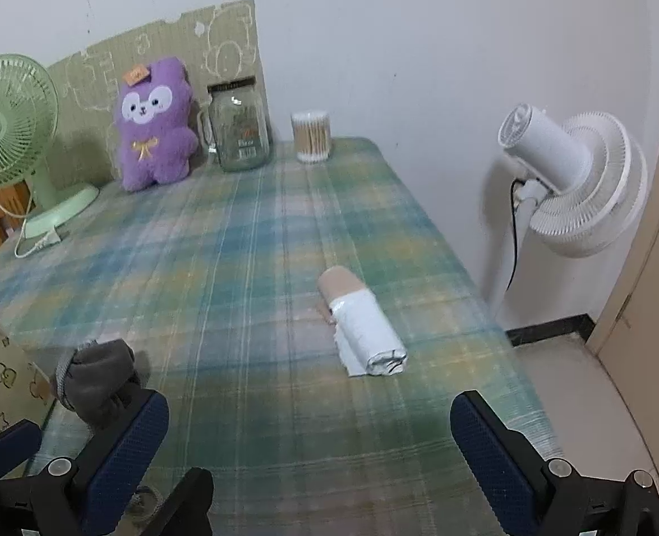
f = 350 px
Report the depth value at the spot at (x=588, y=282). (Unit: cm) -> 91.6 cm.
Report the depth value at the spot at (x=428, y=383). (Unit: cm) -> Approximately 18.5 cm.
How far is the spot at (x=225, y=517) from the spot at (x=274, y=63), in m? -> Roughly 0.599 m in a straight line.
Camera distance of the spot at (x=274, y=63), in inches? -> Looks like 19.8 in.
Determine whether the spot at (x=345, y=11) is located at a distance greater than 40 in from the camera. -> no
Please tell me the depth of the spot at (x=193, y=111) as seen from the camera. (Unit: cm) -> That's 50.3 cm.
